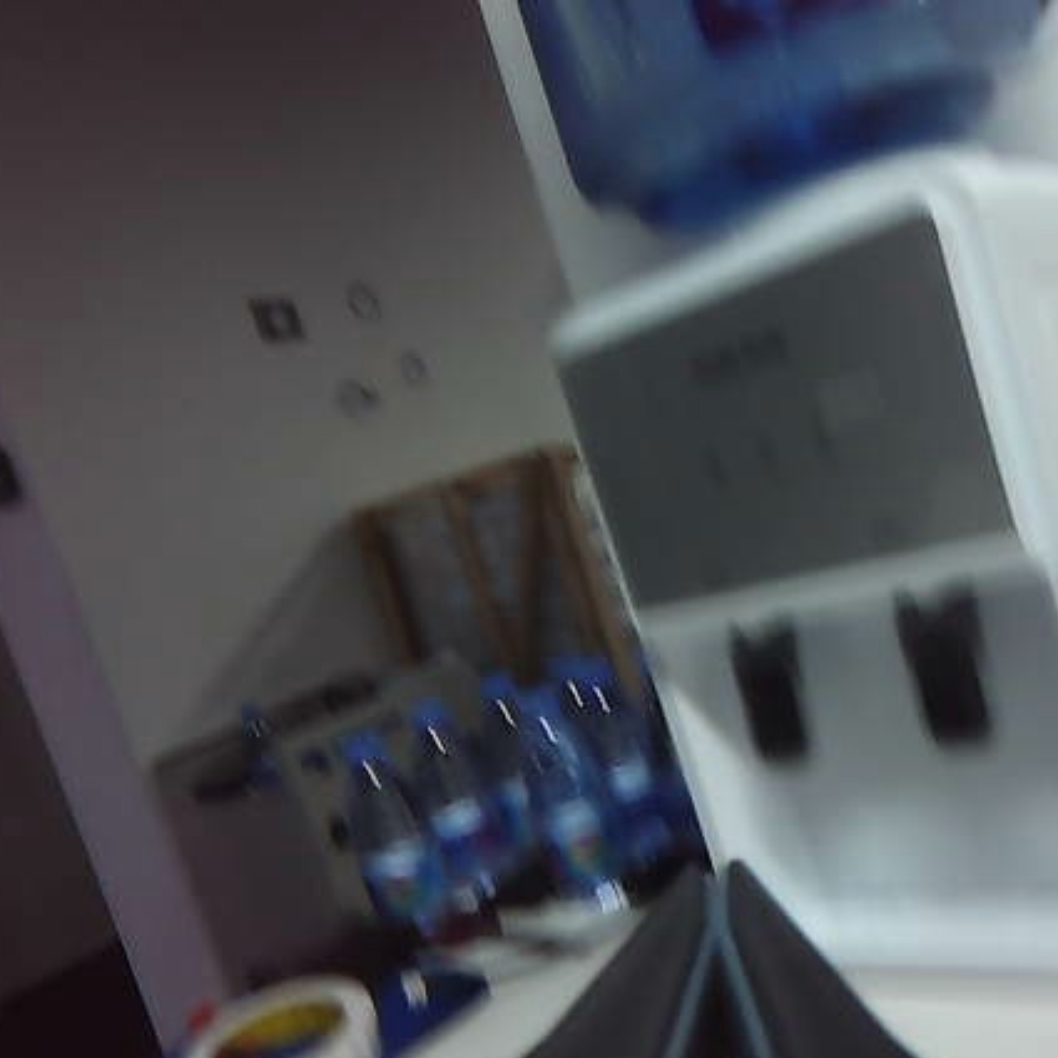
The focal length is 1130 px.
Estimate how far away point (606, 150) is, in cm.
60.5
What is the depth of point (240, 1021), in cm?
71.5
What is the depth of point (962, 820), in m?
0.63
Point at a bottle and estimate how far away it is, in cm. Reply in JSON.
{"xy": [399, 860], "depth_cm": 92.3}
